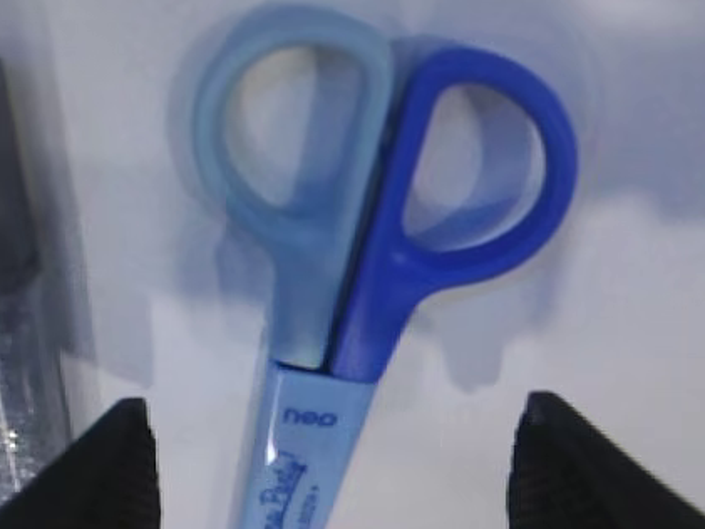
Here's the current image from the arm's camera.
Euclidean distance the blue scissors seen at (350, 330) to point (575, 268) = 36 mm
lens-to-blue scissors seen at (350, 330) distance = 125 mm
point (503, 144) distance to camera = 118 mm
